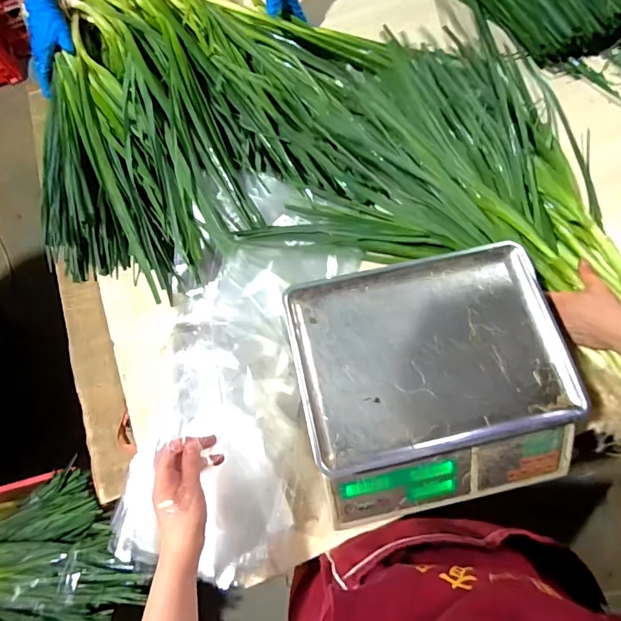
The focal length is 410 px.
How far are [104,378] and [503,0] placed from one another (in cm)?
105.5

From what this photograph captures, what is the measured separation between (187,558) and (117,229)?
20.67 inches

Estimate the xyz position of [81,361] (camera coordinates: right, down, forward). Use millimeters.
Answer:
(-374, 84, 668)

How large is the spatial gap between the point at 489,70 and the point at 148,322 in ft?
2.71

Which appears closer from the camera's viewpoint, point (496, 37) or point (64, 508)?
point (496, 37)

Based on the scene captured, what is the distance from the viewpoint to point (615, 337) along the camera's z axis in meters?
0.54

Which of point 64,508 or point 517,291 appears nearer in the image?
point 517,291

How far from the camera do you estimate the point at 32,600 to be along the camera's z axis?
873 millimetres

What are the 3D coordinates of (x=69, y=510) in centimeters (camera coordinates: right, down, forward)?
(-55.2, 45.7, 93.9)

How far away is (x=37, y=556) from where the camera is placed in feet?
2.87

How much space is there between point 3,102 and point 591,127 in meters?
2.28

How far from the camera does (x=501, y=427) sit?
0.51 metres

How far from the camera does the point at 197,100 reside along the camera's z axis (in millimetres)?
690

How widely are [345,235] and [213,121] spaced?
0.30 metres

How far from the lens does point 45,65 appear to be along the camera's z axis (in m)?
0.79

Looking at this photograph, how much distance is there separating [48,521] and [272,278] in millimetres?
791

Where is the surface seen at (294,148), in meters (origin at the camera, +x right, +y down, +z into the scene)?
(-0.028, -0.280, 0.710)

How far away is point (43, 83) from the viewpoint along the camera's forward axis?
806 millimetres

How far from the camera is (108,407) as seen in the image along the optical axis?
638 mm

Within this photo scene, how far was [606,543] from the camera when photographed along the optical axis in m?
1.28

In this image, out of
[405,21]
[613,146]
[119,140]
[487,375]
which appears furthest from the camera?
[405,21]

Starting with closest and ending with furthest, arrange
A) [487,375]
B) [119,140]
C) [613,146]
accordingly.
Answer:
[487,375] < [119,140] < [613,146]

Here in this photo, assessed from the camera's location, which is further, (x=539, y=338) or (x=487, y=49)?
(x=487, y=49)
